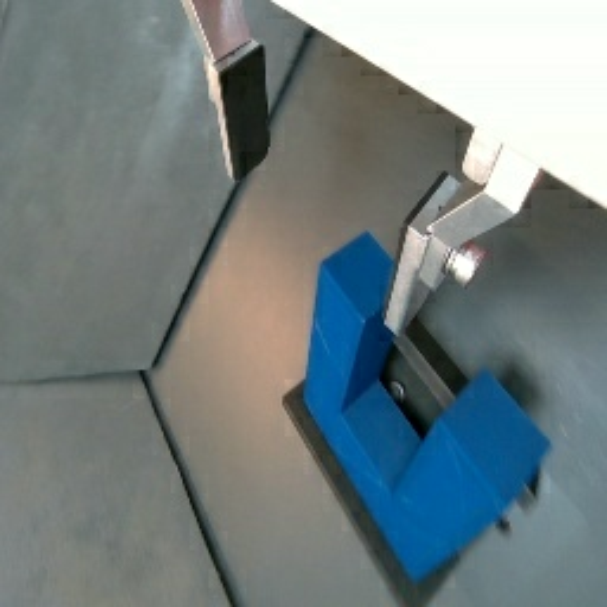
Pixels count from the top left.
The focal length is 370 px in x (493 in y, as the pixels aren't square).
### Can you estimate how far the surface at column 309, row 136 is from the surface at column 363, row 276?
15.4 cm

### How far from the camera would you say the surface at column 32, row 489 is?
34.2 cm

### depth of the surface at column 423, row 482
15.5 cm

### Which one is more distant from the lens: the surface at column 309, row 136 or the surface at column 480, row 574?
The surface at column 309, row 136

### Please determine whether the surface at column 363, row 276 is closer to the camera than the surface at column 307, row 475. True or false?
True

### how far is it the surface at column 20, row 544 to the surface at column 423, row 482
35.4 cm

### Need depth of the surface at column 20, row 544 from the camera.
32.1 cm

